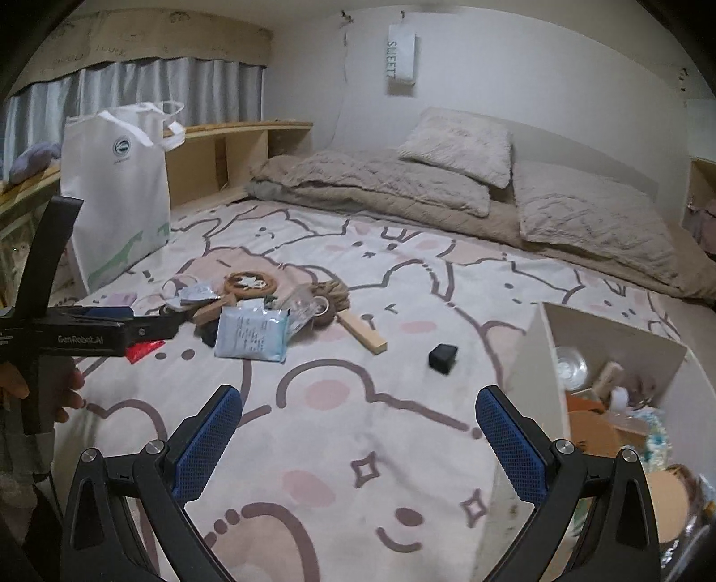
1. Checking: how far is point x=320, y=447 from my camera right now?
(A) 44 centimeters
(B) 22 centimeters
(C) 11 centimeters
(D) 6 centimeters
(B) 22 centimeters
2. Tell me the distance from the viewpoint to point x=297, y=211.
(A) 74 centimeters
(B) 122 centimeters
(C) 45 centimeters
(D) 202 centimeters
(A) 74 centimeters
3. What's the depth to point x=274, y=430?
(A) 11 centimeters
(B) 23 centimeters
(B) 23 centimeters
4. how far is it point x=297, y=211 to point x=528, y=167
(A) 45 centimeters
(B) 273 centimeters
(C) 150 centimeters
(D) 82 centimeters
(D) 82 centimeters
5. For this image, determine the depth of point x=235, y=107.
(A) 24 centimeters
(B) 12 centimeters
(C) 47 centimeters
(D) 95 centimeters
(D) 95 centimeters
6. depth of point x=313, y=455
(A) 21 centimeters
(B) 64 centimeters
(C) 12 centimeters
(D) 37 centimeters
(A) 21 centimeters
